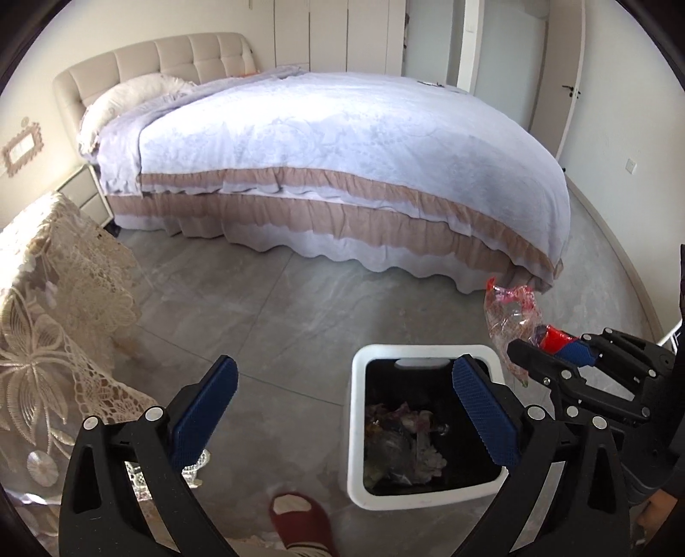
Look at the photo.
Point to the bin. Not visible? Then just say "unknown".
x=357, y=433

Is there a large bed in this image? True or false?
true

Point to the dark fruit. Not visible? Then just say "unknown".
unknown

